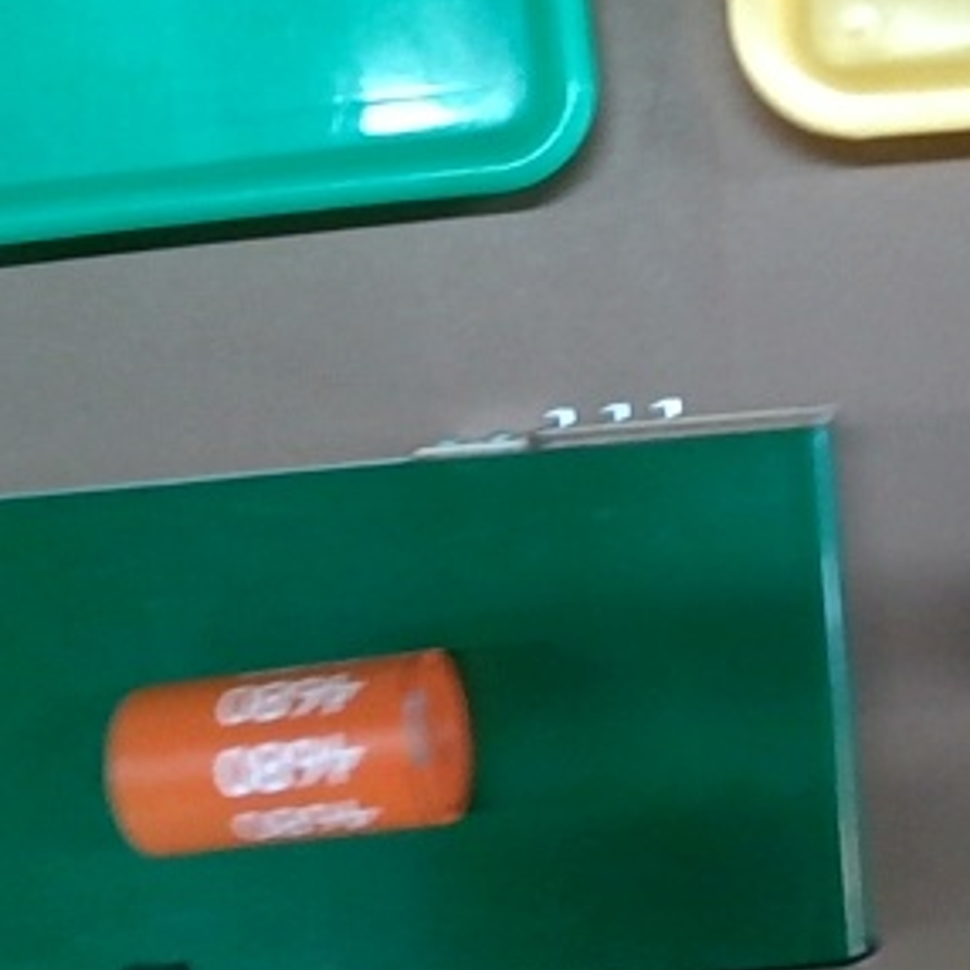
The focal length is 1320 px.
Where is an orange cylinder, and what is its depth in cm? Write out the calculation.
Position in the image: (344, 747)
Edge pixels: (105, 776), (469, 734)
Span in pixels = √((469 - 105)² + (776 - 734)²) = 366 px
Real span ≈ 9.5 cm
Depth = focal length · real span / span in pixels = 1320 · 9.5 / 366 = 34.3 cm
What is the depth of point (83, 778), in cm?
36.6
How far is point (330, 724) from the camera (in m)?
0.34
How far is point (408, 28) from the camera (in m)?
0.40
